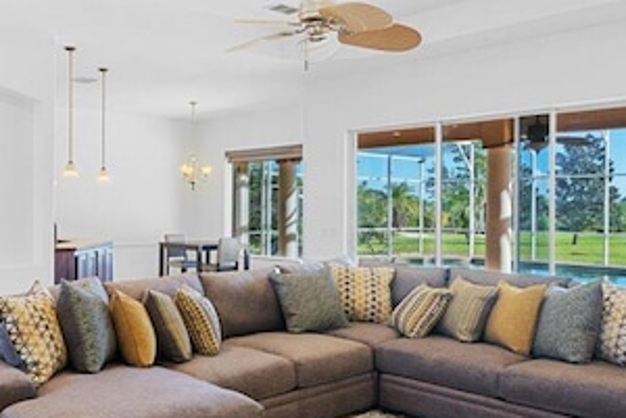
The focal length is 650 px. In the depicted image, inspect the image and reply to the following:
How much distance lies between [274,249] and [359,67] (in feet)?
14.7

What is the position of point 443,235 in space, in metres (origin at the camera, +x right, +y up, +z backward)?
(1.29, -0.27, -6.97)

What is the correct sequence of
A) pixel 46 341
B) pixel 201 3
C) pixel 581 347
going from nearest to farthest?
1. pixel 46 341
2. pixel 581 347
3. pixel 201 3

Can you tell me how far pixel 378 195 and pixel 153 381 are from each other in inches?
196

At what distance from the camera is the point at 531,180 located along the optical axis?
6187 mm

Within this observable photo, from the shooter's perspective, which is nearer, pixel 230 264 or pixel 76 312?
pixel 76 312

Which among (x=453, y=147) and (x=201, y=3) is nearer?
(x=201, y=3)

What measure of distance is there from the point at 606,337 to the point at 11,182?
15.2ft

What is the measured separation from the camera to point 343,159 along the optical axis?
24.3 ft

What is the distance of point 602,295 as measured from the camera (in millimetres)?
4138

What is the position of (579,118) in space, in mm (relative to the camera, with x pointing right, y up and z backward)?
(2194, 766, -5909)

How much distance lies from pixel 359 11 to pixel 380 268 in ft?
8.11

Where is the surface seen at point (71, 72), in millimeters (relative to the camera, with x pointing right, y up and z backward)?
(-2817, 1597, -7306)

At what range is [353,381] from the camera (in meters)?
4.32

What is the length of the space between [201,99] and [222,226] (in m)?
2.63

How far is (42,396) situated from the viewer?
286 centimetres

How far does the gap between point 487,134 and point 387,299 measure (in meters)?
2.24

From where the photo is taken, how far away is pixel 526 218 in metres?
6.23

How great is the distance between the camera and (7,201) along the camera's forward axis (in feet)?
17.9

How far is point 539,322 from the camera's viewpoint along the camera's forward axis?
14.1 ft

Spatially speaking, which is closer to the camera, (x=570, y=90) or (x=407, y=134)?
(x=570, y=90)

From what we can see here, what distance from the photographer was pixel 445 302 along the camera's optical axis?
4724 mm

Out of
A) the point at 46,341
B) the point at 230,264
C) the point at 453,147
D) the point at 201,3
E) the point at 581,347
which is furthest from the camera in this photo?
the point at 230,264
